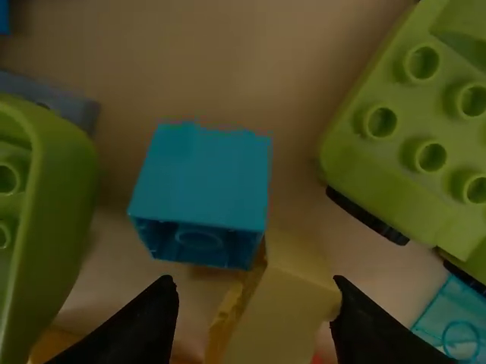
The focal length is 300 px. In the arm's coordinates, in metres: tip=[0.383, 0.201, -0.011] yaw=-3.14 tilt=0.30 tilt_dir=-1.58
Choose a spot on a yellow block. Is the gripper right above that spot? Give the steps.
Yellow block: pixel (272, 314)
Where the gripper would land: (251, 292)
Error right in the image ≈ 0.005 m
Error up in the image ≈ 0.007 m, after correcting for the viewing angle (in raw pixels, the point is below the landing spot)
Image right, in the arm's axes = (cos(yaw), sin(yaw)) = (cos(-3.14), sin(-3.14)) = (-1.000, -0.002)
Image up, in the arm's axes = (-sin(yaw), cos(yaw)) = (0.002, -1.000)
Move = error right · image right + error up · image up = 0.005 · (-1.000, -0.002) + 0.007 · (0.002, -1.000) = (-0.005, -0.007) m
Target = tip + move = (0.383, 0.201) + (-0.005, -0.007) = (0.378, 0.194) m
Distance to move = √((-0.005)² + (-0.007)²) = 0.009 m
Lined up (within 0.02 m)? 0.009 < 0.02, so yes
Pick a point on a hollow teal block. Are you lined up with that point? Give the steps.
Hollow teal block: pixel (198, 206)
Where the gripper would land: (251, 292)
Error right in the image ≈ -0.011 m
Error up in the image ≈ 0.035 m
Image right, in the arm's axes = (cos(yaw), sin(yaw)) = (cos(-3.14), sin(-3.14)) = (-1.000, -0.002)
Image up, in the arm's axes = (-sin(yaw), cos(yaw)) = (0.002, -1.000)
Move = error right · image right + error up · image up = -0.011 · (-1.000, -0.002) + 0.035 · (0.002, -1.000) = (0.011, -0.035) m
Target = tip + move = (0.383, 0.201) + (0.011, -0.035) = (0.394, 0.166) m
Distance to move = √(0.011² + (-0.035)²) = 0.037 m
Lined up (within 0.02 m)? 0.037 ≥ 0.02, so no
